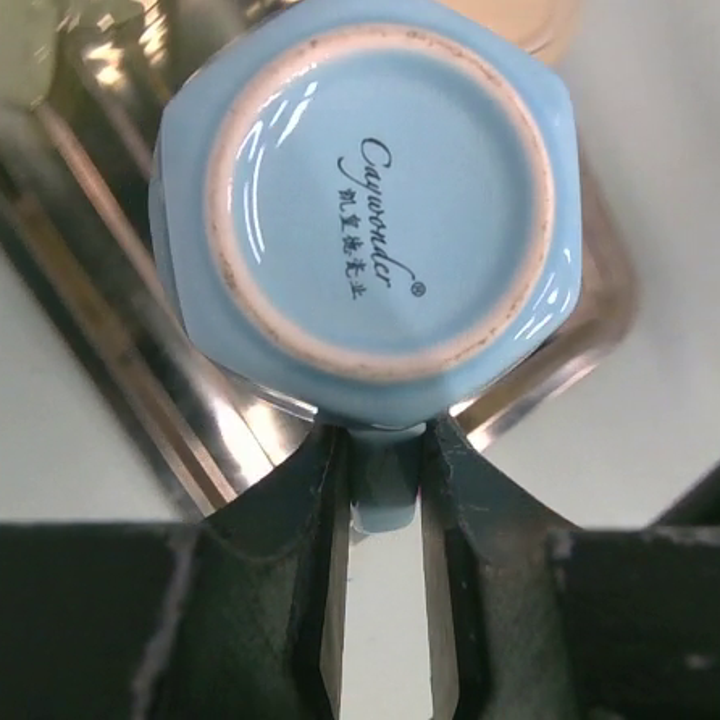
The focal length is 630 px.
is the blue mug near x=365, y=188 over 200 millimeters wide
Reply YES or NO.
NO.
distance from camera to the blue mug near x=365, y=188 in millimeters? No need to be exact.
88 millimeters.
